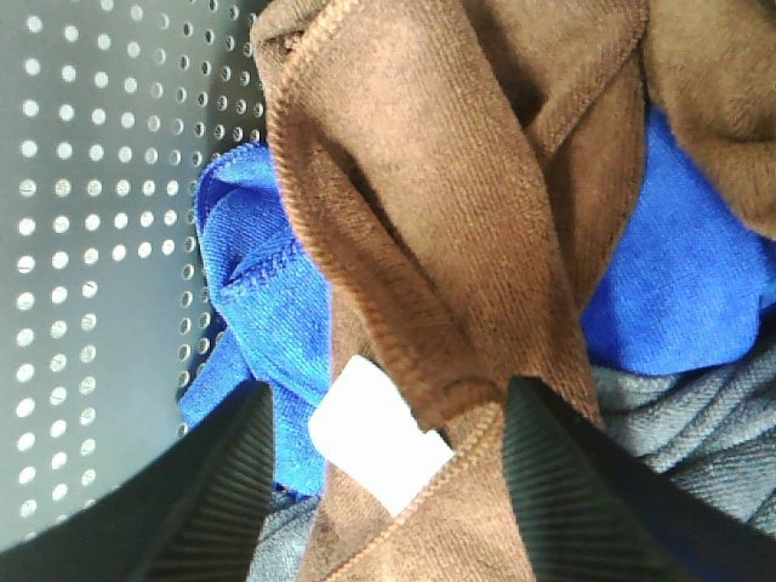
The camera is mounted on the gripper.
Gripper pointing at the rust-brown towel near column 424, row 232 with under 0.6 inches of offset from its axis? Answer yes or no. No.
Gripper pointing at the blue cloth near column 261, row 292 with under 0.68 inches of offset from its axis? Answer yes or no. No.
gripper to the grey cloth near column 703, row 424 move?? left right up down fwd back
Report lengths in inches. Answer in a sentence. The move is 3.5 inches right, 1.1 inches down and 1.5 inches forward.
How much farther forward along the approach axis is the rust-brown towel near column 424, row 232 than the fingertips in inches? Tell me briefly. Approx. 1.4 inches.
